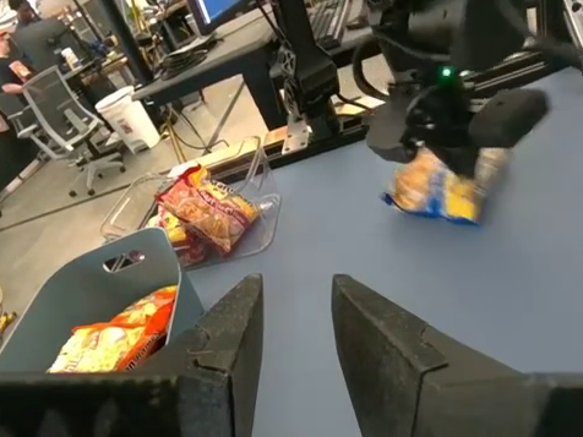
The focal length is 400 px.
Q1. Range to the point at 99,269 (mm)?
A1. Estimated at 510 millimeters.

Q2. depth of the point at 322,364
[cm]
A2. That's 37.9 centimeters.

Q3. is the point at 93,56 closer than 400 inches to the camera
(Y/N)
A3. Y

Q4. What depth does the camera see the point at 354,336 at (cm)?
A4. Around 8.6 centimeters.

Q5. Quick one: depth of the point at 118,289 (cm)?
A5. That's 52.5 centimeters.

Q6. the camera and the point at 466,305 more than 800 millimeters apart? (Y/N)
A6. N

